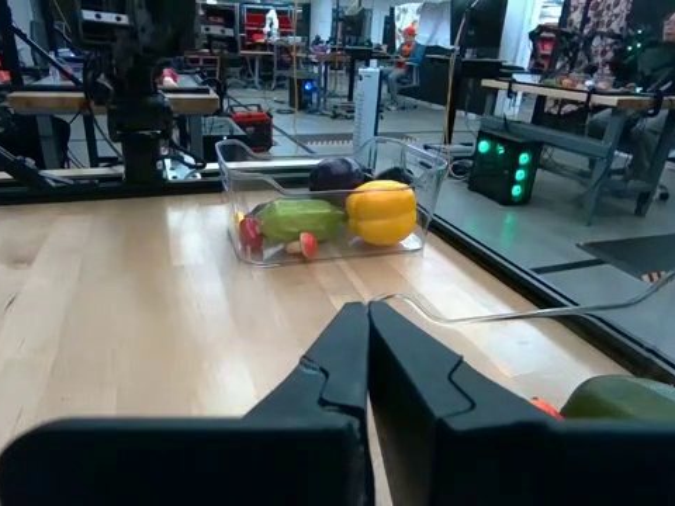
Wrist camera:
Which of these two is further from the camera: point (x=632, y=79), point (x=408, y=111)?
point (x=408, y=111)
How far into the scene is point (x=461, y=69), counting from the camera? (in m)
4.21 m
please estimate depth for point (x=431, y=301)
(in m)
0.45 m
